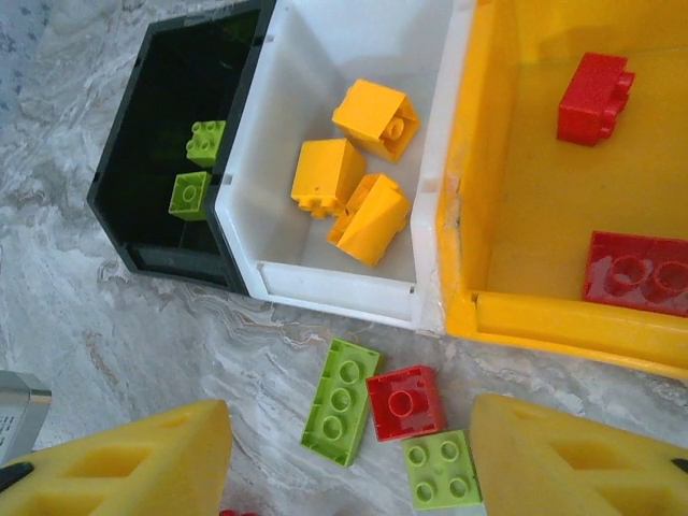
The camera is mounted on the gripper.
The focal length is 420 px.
In the wrist camera image, does the white container at 404,45 need to be moved right or left to be at the red lego at 596,96?
Right.

Toward the white container at 404,45: must the orange-yellow container at 529,192 shift left or right in the frame?
Left.

vertically in the picture, does the orange-yellow container at 529,192 go down or up to reach the white container at 404,45?
Up.

